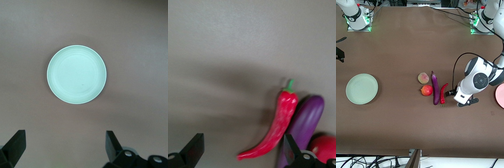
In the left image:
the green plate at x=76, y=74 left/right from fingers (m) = 0.017 right
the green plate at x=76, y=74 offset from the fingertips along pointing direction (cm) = 37.7
